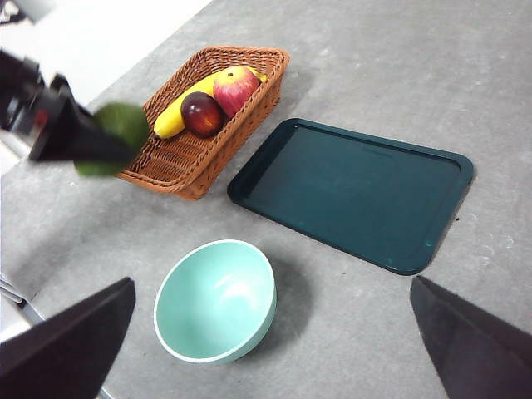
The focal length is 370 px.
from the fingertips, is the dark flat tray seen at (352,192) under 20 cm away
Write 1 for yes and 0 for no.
0
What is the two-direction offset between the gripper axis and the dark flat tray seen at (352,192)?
right by 9.4 cm, down by 8.1 cm
